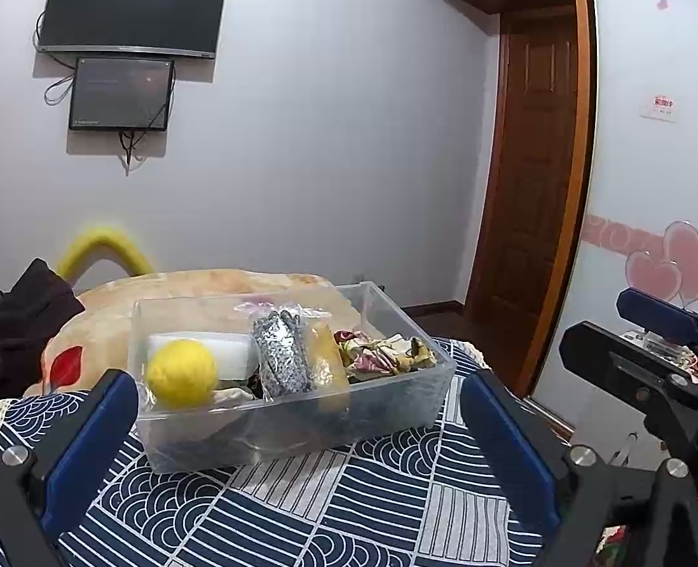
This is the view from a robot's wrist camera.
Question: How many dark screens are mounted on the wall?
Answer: There are two dark screens mounted on the wall.

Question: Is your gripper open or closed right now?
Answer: My gripper is open, with its blue-padded fingers spread wide apart.

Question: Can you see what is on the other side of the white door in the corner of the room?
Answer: The door in the corner is brown rather than white, and I can't see what is behind it.

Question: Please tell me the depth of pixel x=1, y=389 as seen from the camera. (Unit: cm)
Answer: 47.6 cm

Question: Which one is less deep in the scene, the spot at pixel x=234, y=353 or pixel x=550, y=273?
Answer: the spot at pixel x=234, y=353

